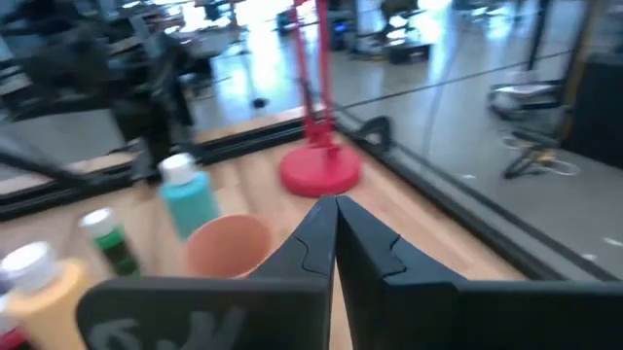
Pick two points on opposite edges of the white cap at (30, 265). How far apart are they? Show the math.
Physical span ≈ 3.3 cm
Edges: (20, 248), (43, 287)
Apparent span = √((43 - 20)² + (287 - 248)²) = 45 px
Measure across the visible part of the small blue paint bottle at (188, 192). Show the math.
Physical span ≈ 4.7 cm
Edges: (165, 203), (209, 183)
Apparent span = √((209 - 165)² + (203 - 183)²) = 48 px
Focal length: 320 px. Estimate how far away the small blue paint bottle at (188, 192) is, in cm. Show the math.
Depth = focal length · physical span / apparent span = 320 · 4.7 / 48 = 31.3 cm
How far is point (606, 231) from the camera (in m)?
1.437
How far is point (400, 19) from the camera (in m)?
4.368
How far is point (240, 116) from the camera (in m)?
3.071
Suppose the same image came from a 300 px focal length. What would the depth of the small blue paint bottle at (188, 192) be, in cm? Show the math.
Depth = focal length · physical span / apparent span = 300 · 4.7 / 48 = 29.4 cm
